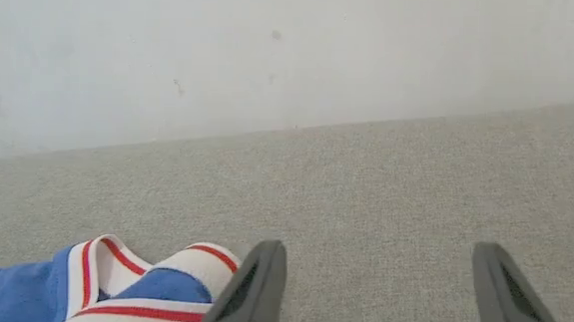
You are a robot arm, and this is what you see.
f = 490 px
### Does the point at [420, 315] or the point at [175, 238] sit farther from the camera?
the point at [175, 238]

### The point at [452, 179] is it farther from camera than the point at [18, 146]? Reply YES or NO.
NO

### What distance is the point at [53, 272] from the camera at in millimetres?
313 millimeters

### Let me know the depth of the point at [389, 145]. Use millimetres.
390 millimeters

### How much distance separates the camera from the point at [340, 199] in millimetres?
334 millimeters

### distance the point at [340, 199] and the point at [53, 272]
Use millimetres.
177 millimeters

